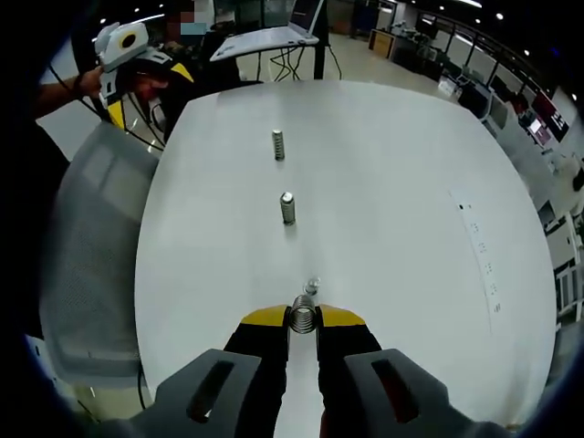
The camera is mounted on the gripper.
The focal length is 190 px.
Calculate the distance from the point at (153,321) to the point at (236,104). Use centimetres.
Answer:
48.3 cm.
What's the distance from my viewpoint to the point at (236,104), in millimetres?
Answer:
397 mm.
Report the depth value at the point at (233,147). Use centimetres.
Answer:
32.2 cm.
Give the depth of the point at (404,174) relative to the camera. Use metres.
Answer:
0.300 m.
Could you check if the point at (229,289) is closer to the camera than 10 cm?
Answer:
Nope.
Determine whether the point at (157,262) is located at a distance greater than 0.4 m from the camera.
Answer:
Nope.
